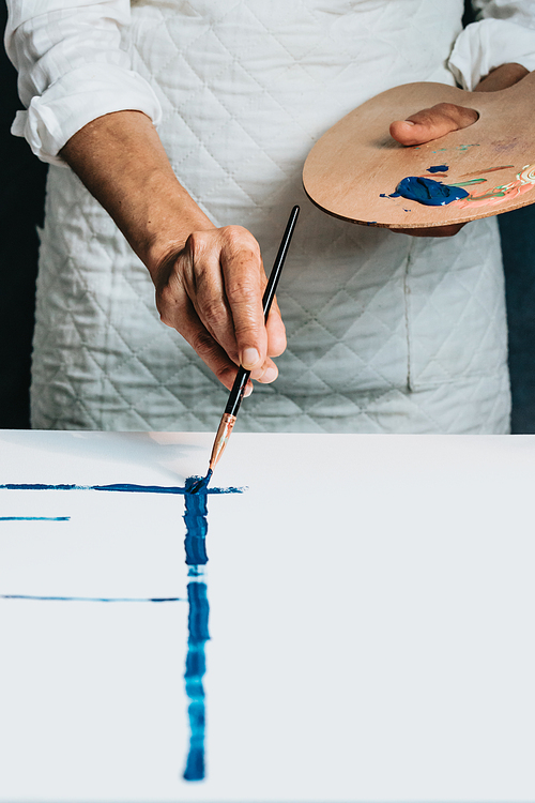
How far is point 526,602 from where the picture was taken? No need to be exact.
515 millimetres.
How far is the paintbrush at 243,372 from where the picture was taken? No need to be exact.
649 millimetres.
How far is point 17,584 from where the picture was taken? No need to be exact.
523 millimetres.
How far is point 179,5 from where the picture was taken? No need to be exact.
821 millimetres.
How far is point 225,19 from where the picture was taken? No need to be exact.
816 millimetres.
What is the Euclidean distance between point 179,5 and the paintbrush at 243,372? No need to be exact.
354 millimetres.
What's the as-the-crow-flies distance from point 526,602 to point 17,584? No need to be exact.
264 millimetres.
